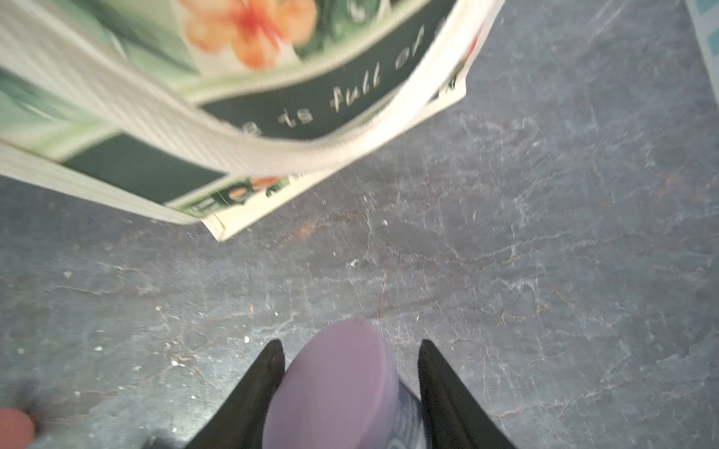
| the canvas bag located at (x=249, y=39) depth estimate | 10 centimeters. |
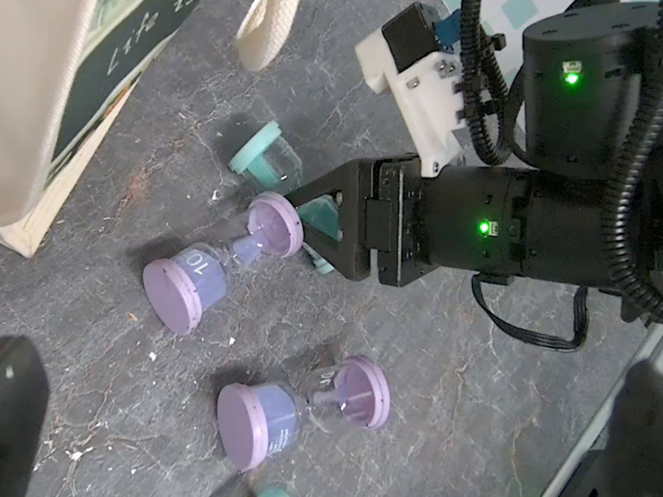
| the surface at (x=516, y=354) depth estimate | 52 centimeters. |
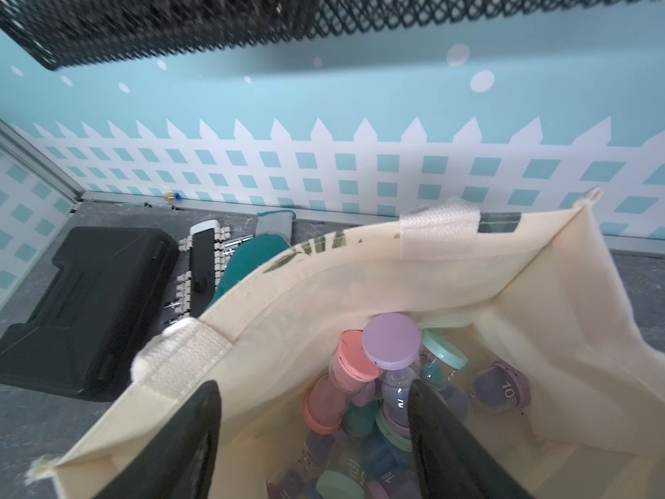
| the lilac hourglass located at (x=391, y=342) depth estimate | 22 centimeters. |
